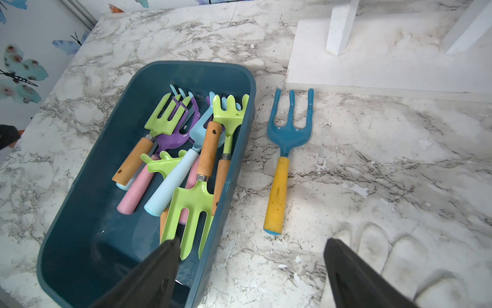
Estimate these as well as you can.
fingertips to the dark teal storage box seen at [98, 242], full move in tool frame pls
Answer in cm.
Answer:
left by 25.4, then down by 16.8, then forward by 13.3
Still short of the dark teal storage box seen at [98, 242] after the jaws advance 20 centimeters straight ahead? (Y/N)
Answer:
N
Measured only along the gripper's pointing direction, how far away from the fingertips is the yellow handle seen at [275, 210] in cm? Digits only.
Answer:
11.1
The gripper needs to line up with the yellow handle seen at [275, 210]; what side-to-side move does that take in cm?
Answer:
right by 3.7
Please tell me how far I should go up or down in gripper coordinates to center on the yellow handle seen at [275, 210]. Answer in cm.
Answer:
down by 7.8
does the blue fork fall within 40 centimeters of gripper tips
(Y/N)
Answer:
Y
